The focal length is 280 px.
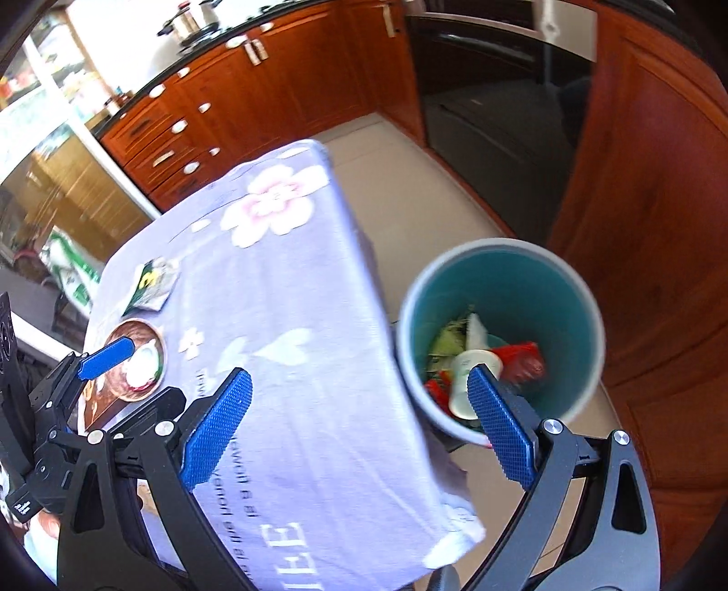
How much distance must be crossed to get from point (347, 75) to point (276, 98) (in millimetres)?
341

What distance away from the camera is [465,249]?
30.6 centimetres

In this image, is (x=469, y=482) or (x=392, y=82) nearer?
(x=469, y=482)

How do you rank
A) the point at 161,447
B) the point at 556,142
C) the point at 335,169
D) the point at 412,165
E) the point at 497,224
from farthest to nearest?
the point at 335,169 > the point at 412,165 > the point at 497,224 > the point at 556,142 > the point at 161,447

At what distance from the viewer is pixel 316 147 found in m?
0.424

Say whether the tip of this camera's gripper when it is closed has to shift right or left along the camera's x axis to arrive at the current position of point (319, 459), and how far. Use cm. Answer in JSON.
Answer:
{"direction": "left", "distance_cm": 3.4}

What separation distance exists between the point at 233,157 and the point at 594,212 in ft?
4.583

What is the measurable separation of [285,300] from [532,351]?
0.347m

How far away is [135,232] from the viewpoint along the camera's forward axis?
3.354 ft

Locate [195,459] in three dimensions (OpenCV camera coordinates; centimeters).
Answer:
(-4.7, 4.8, 5.9)

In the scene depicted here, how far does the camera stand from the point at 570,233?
43.0 cm

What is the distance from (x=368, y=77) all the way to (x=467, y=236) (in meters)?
0.888

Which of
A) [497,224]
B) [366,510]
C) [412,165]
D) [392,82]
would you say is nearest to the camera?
[366,510]

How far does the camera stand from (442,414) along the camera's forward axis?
0.230 meters

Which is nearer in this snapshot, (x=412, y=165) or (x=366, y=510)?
(x=366, y=510)

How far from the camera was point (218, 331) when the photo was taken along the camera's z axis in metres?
0.275

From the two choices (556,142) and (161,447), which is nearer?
(161,447)

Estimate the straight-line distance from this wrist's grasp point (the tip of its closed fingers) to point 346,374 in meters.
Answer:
0.097

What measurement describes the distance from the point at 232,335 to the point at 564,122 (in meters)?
0.568

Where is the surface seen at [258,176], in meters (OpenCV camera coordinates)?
(-0.168, -0.190, 0.406)

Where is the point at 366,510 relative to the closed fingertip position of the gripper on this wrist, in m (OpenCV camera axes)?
(0.003, 0.126, 0.033)

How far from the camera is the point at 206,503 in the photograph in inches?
7.16

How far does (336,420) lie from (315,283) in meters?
0.131

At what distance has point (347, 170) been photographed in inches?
43.83

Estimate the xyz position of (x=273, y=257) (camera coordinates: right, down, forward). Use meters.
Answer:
(-0.099, -0.041, 0.305)

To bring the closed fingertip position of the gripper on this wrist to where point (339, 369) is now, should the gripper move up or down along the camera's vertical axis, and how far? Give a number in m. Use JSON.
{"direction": "down", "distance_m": 0.027}

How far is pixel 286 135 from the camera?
45.87 inches
